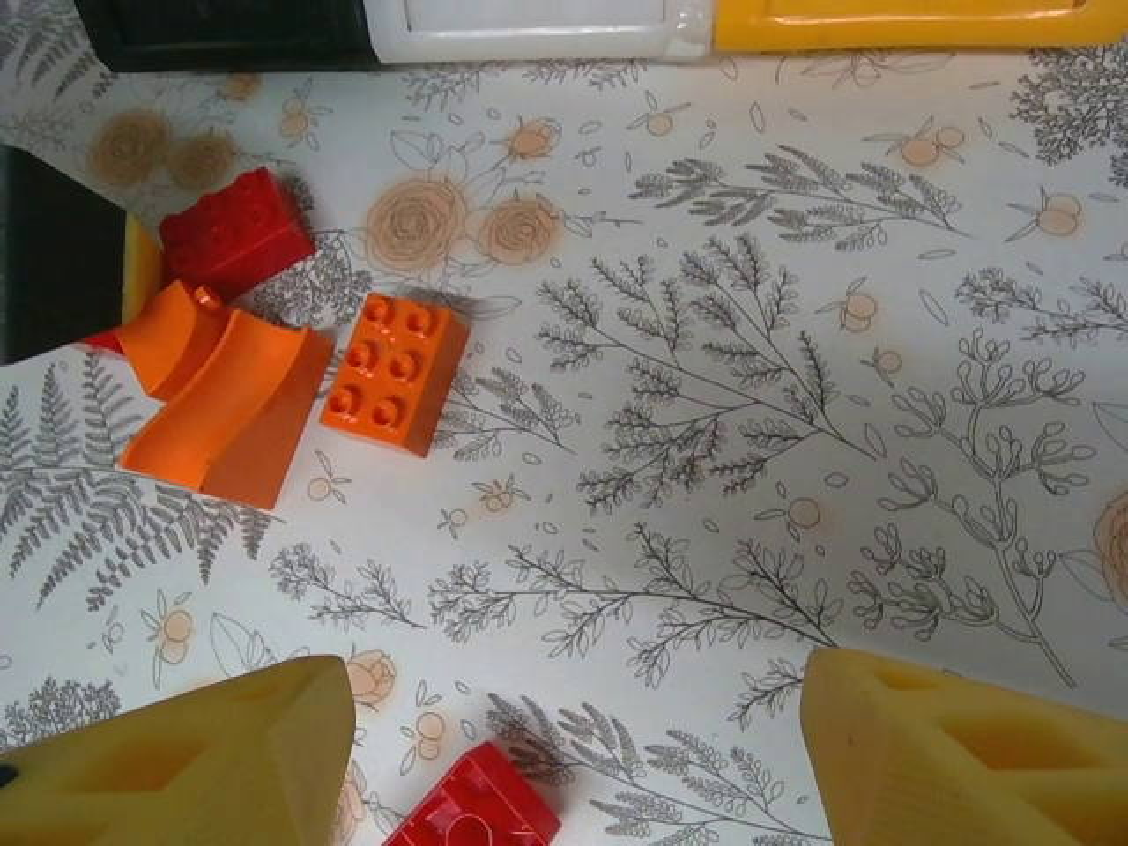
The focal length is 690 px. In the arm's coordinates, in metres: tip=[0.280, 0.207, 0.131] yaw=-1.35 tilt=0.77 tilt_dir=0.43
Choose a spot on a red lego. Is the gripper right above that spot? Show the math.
Red lego: pixel (473, 806)
Going straight down, the gripper lands at: (653, 663)
Offset right in the image ~ -0.048 m
Offset up in the image ~ -0.035 m
Image right, in the arm's axes = (cos(yaw), sin(yaw)) = (cos(-1.35), sin(-1.35)) = (0.219, -0.976)
Image up, in the arm's axes = (-sin(yaw), cos(yaw)) = (0.976, 0.219)
Move = offset right * image right + offset up * image up = -0.048 * (0.219, -0.976) + (-0.035) * (0.976, 0.219) = (-0.045, 0.039) m
Target = tip + move = (0.280, 0.207) + (-0.045, 0.039) = (0.235, 0.246) m
Length of the move = sqrt((-0.045)**2 + 0.039**2) = 0.060 m
Lined up (within 0.02 m)? 0.060 >= 0.02, so no
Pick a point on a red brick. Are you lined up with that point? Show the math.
Red brick: pixel (240, 228)
Going straight down, the gripper lands at: (653, 663)
Offset right in the image ~ -0.140 m
Offset up in the image ~ 0.152 m
Image right, in the arm's axes = (cos(yaw), sin(yaw)) = (cos(-1.35), sin(-1.35)) = (0.219, -0.976)
Image up, in the arm's axes = (-sin(yaw), cos(yaw)) = (0.976, 0.219)
Move = offset right * image right + offset up * image up = -0.140 * (0.219, -0.976) + 0.152 * (0.976, 0.219) = (0.118, 0.170) m
Target = tip + move = (0.280, 0.207) + (0.118, 0.170) = (0.398, 0.377) m
Length of the move = sqrt(0.118**2 + 0.170**2) = 0.207 m
Lined up (within 0.02 m)? 0.207 >= 0.02, so no
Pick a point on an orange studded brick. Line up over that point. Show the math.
Orange studded brick: pixel (395, 371)
Going straight down, the gripper lands at: (653, 663)
Offset right in the image ~ -0.076 m
Offset up in the image ~ 0.091 m
Image right, in the arm's axes = (cos(yaw), sin(yaw)) = (cos(-1.35), sin(-1.35)) = (0.219, -0.976)
Image up, in the arm's axes = (-sin(yaw), cos(yaw)) = (0.976, 0.219)
Move = offset right * image right + offset up * image up = -0.076 * (0.219, -0.976) + 0.091 * (0.976, 0.219) = (0.072, 0.094) m
Target = tip + move = (0.280, 0.207) + (0.072, 0.094) = (0.352, 0.301) m
Length of the move = sqrt(0.072**2 + 0.094**2) = 0.118 m
Lined up before moving (within 0.02 m)? 0.118 >= 0.02, so no
